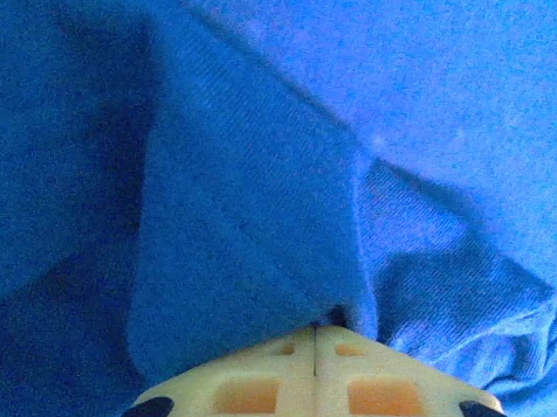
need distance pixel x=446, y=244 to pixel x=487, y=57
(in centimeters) 5.5
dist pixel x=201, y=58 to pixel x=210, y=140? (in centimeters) 1.7
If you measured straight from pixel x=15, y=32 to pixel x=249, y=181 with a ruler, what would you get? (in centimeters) 5.3
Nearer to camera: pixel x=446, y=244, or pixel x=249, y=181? pixel x=249, y=181
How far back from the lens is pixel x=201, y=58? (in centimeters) 9.5
